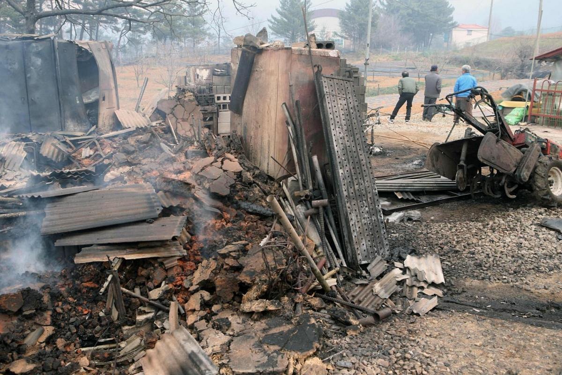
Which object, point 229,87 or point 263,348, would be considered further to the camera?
point 229,87

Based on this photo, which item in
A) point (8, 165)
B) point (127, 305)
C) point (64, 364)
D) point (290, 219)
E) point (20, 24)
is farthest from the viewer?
point (20, 24)

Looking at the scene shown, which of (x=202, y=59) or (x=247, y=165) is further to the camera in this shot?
(x=202, y=59)

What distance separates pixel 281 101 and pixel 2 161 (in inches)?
243

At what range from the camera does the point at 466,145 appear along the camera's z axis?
23.6ft

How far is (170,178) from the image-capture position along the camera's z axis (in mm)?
5082

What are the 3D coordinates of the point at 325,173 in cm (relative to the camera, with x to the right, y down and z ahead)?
(67, -21, 592)

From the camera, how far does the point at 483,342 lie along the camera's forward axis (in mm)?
3648

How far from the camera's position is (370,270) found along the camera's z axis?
5.12 meters

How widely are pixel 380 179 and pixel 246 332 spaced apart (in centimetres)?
555

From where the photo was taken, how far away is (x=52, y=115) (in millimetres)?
10234

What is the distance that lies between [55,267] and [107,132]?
696 cm

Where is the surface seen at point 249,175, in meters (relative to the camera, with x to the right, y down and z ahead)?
(-0.46, -0.18, 5.85)

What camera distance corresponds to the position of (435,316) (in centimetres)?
430

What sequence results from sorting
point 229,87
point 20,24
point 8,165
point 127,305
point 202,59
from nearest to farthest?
point 127,305 < point 8,165 < point 229,87 < point 20,24 < point 202,59

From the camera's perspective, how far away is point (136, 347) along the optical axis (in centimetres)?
349

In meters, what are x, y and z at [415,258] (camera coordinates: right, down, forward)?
(1.86, 0.99, 5.47)

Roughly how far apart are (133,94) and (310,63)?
22.3 metres

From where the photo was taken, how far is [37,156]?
28.0 feet

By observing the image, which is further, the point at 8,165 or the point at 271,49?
the point at 8,165

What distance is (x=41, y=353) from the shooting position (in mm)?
3244

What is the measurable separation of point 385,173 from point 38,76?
29.6ft

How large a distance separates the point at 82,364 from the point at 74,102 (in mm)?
8994
